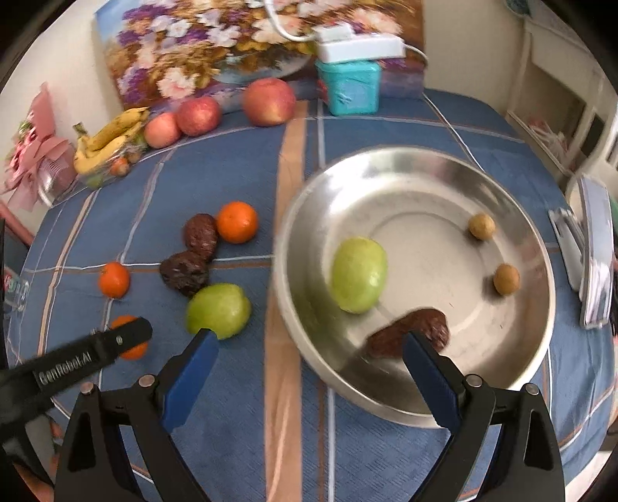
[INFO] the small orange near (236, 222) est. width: 0.036 meters
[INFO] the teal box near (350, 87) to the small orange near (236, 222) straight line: 0.240 meters
